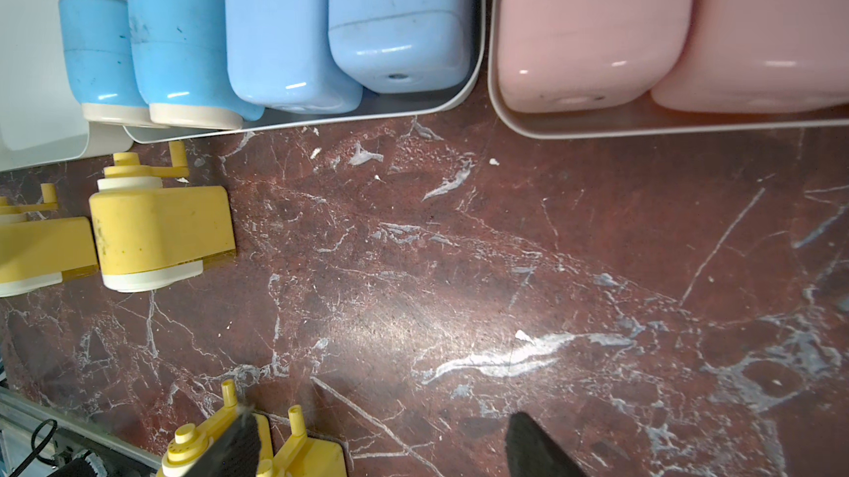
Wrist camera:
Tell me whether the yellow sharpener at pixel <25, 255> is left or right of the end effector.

Left, I think.

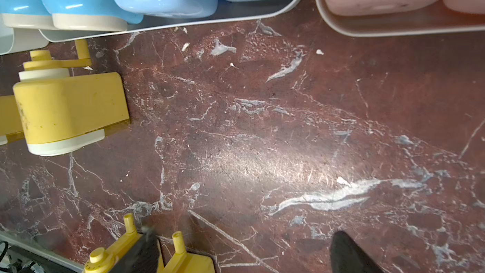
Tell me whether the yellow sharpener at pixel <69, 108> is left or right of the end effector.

Left, I think.

